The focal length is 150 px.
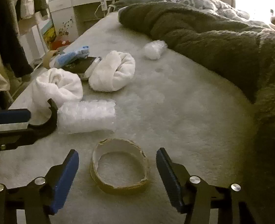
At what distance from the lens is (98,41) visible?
0.400 meters

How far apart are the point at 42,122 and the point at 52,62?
149 millimetres

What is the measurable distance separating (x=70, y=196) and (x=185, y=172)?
9.5cm

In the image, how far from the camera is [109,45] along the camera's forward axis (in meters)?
0.358

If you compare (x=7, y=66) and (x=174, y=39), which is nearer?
(x=174, y=39)

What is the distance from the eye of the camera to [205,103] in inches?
7.42

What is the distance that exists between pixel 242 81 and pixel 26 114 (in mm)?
315

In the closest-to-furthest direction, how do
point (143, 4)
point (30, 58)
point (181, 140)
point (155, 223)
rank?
point (155, 223) < point (181, 140) < point (143, 4) < point (30, 58)

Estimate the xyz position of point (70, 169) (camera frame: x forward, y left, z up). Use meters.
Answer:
(0.092, 0.046, -0.040)

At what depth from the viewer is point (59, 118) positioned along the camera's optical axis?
13.9 centimetres

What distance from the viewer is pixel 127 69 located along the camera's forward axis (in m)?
0.202

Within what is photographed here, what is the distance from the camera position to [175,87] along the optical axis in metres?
0.216

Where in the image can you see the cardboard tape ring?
[119,169]

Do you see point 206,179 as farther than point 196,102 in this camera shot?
No

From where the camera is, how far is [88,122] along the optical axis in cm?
14.1

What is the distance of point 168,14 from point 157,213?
0.397 meters

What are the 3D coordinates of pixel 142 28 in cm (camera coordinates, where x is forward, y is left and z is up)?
(40.7, -2.1, 25.2)

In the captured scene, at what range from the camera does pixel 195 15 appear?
1.020 feet

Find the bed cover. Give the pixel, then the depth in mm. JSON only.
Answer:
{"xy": [178, 98], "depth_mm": 198}
